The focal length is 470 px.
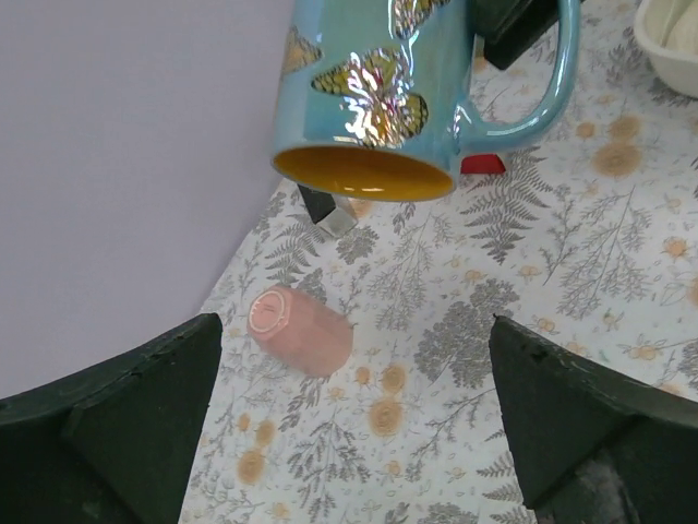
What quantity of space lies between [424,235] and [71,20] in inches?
18.09

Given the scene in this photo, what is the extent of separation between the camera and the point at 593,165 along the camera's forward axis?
500mm

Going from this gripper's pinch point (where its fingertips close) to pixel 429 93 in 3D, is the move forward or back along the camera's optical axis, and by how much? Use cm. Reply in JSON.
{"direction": "forward", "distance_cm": 3.3}

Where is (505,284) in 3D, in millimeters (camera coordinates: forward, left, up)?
(491, -165, -24)

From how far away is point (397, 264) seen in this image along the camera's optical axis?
57.4cm

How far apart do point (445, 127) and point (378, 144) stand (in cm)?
2.9

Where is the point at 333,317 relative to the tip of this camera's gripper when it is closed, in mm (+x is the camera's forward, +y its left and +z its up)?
(388, 19, -43)

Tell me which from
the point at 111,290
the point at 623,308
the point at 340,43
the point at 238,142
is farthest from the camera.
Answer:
the point at 238,142

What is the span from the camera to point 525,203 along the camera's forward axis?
521 millimetres

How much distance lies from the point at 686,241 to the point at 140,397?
48.1 cm

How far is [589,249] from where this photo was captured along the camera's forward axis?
46.1 cm

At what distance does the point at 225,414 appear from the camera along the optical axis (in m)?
0.61

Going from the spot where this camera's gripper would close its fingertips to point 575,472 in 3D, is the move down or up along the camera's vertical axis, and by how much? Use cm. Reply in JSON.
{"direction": "down", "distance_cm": 2.0}

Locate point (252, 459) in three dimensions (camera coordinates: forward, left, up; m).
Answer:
(0.554, 0.114, -0.234)

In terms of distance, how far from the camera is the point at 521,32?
20.3 cm

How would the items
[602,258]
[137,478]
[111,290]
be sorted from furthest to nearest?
[111,290] → [602,258] → [137,478]

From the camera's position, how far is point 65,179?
55.1 cm

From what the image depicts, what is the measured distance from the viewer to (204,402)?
13.5cm

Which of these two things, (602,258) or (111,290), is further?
(111,290)

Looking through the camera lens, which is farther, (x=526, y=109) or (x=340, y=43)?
(x=526, y=109)

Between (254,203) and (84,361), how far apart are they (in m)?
0.33

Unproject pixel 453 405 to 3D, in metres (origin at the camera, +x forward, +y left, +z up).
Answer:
(0.462, -0.104, -0.143)

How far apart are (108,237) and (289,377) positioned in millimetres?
293

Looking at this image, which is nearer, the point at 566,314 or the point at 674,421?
the point at 674,421

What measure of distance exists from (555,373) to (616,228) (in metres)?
0.43

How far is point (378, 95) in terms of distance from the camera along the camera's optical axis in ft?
0.59

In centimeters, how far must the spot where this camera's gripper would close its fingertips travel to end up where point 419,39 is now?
11.3
